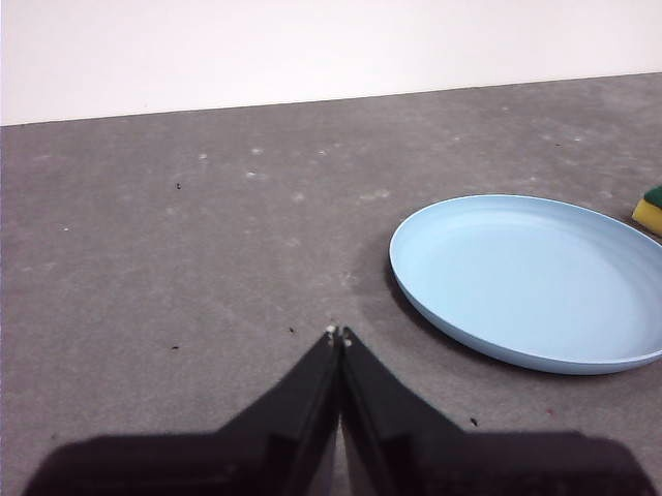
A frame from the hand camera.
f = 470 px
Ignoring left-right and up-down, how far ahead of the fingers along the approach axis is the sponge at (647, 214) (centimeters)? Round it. 27
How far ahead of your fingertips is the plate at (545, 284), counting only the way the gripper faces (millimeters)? 191
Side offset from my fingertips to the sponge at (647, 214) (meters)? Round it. 0.26 to the right
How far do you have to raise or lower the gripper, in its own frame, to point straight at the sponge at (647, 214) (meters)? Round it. 0.04 down
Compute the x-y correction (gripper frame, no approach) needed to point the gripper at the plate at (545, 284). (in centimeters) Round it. 15 to the right / 7 down
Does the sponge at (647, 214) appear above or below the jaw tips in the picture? above
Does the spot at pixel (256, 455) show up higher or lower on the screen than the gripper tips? lower
